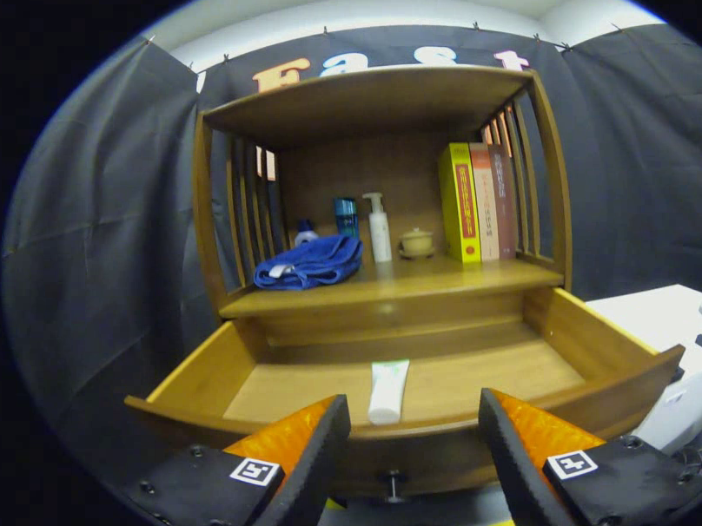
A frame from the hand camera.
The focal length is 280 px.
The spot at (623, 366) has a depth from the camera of 17.2 cm.
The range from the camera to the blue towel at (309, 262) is 52.0 cm.
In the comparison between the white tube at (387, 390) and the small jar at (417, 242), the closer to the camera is the white tube.
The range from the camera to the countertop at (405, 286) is 43.1 cm.
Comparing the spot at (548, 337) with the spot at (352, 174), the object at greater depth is the spot at (352, 174).
